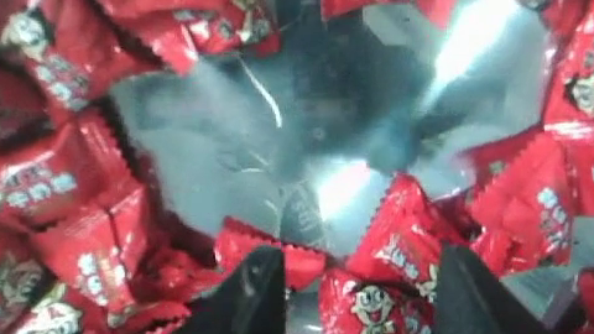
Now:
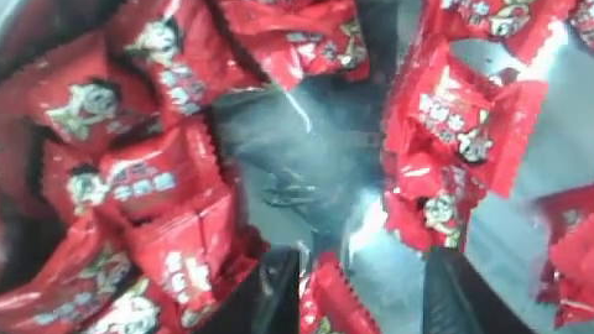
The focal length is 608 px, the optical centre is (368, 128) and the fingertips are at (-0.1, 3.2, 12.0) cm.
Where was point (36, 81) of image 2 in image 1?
out of view
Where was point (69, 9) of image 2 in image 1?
out of view
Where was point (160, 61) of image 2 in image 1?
[31, 55]
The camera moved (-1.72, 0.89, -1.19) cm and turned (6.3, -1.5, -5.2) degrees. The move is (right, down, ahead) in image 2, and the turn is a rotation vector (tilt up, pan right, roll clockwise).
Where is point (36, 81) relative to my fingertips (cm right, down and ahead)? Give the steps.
Same point in image 1: out of view, so can't triangulate
Depth by eye ≈ 13.8 cm
Right of the camera = (x - centre x) · depth / focal length = (36 - 368) · 13.8 / 608 = -7.5 cm
Down from the camera = (y - centre y) · depth / focal length = (81 - 128) · 13.8 / 608 = -1.1 cm
From the fingertips = (right, down, depth) - fingertips = (-7.5, -1.1, 13.8) - (-0.1, 3.2, 12.0) = (-7.4, -4.3, 1.8) cm
Would the fingertips close on that exact spot? no
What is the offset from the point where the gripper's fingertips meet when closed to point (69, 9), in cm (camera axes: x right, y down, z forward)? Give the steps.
Same point in image 1: out of view, so can't triangulate
Depth by eye ≈ 13.9 cm
Right of the camera = (x - centre x) · depth / focal length = (69 - 368) · 13.9 / 608 = -6.8 cm
Down from the camera = (y - centre y) · depth / focal length = (9 - 128) · 13.9 / 608 = -2.7 cm
From the fingertips = (right, down, depth) - fingertips = (-6.8, -2.7, 13.9) - (-0.1, 3.2, 12.0) = (-6.7, -5.9, 1.9) cm
Would the fingertips close on that exact spot? no
